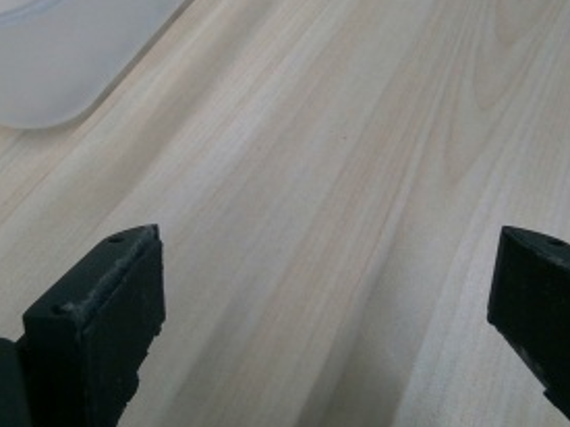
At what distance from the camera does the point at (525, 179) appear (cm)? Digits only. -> 16.6
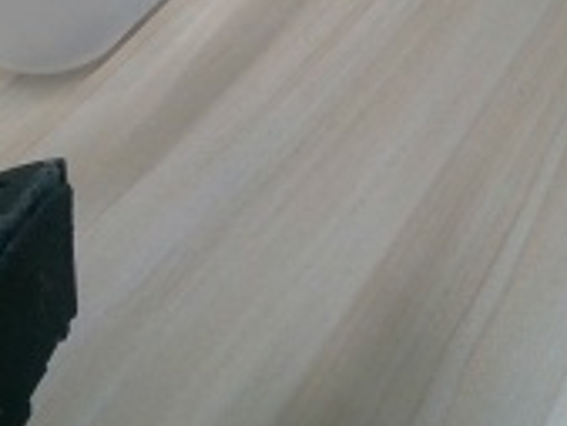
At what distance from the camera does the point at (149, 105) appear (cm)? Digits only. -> 18.2
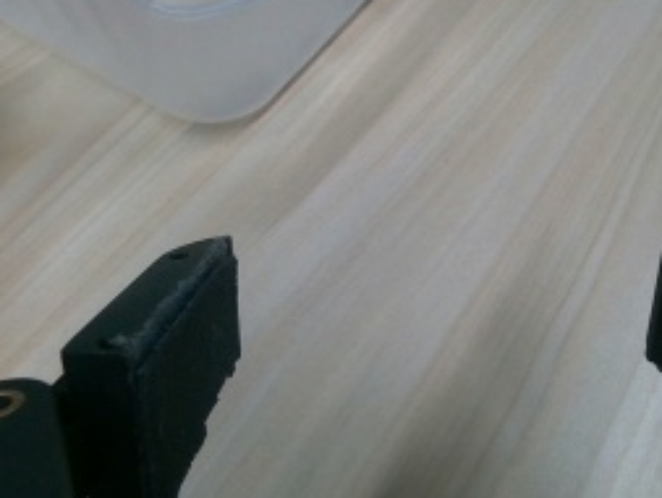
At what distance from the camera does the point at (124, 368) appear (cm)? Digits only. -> 6.5
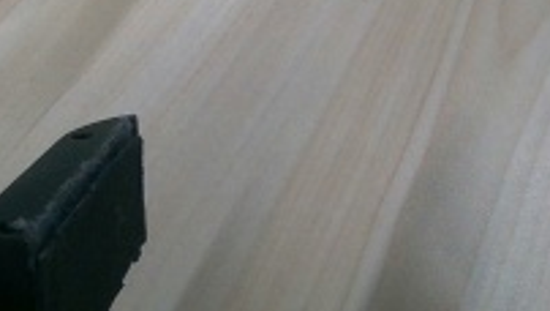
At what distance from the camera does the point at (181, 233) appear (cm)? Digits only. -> 13.3
